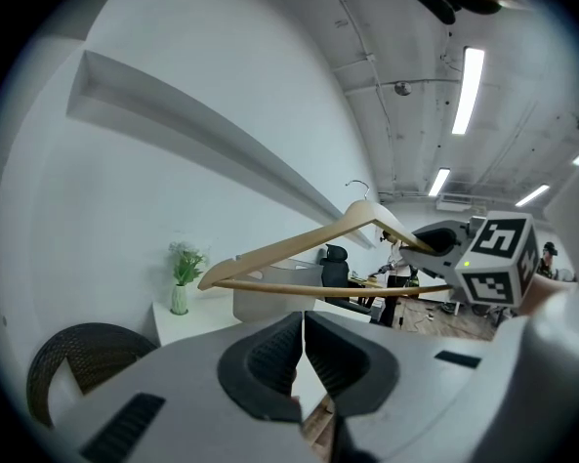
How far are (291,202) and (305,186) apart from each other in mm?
161

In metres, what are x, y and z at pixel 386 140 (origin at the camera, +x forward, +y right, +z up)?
(2.129, 1.730, 1.700)

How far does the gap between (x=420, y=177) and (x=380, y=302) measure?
3.329 meters

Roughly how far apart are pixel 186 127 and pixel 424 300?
5.721m

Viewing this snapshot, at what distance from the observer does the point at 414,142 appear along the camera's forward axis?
6.699 ft

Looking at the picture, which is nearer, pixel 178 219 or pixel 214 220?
pixel 178 219

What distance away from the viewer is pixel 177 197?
0.506 meters

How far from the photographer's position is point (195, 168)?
0.553 metres

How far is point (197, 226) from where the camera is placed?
0.581m

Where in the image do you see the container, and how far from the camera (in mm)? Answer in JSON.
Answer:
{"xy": [271, 305], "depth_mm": 415}

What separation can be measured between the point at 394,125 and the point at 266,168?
8.805 ft

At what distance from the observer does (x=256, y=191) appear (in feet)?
2.699

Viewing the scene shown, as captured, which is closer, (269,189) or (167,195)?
(167,195)

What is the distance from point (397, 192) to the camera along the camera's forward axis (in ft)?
12.321

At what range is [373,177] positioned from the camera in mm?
3314

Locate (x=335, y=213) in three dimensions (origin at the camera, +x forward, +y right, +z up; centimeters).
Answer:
(154.7, 49.8, 20.0)

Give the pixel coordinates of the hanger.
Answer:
(308, 244)

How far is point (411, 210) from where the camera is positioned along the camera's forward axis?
398.6 cm

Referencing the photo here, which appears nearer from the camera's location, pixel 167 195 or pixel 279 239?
pixel 167 195
